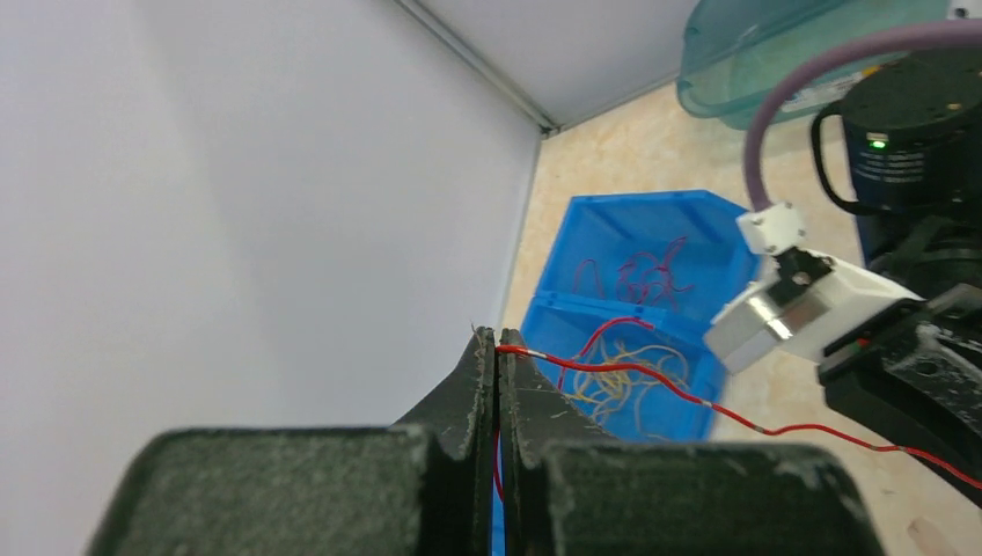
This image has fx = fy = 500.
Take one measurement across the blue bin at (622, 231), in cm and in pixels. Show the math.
Physical span: about 24.9 cm
Edges: (560, 230), (755, 273)
Span in the image = sqrt((755 - 560)^2 + (273 - 230)^2) = 200 px
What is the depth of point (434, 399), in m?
0.093
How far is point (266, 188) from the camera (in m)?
0.676
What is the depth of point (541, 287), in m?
0.670
